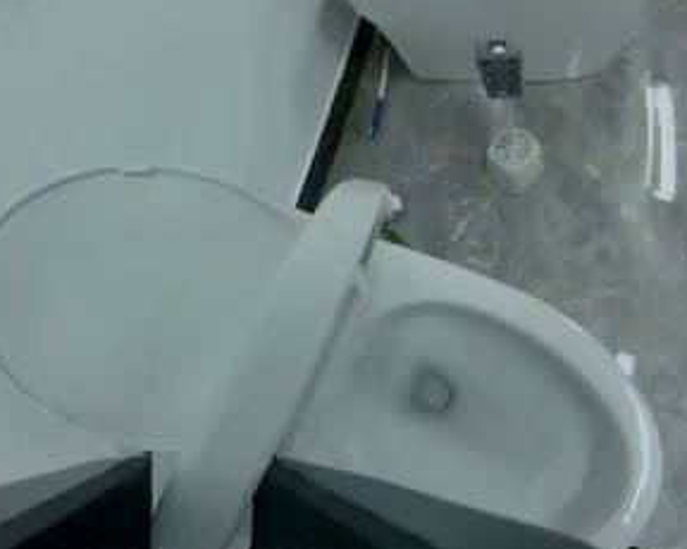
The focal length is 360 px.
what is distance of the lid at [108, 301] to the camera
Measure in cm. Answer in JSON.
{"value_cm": 31.5}

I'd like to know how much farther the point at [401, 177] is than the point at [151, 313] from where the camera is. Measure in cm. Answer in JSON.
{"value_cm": 61.9}

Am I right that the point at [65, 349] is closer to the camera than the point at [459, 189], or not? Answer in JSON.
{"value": true}

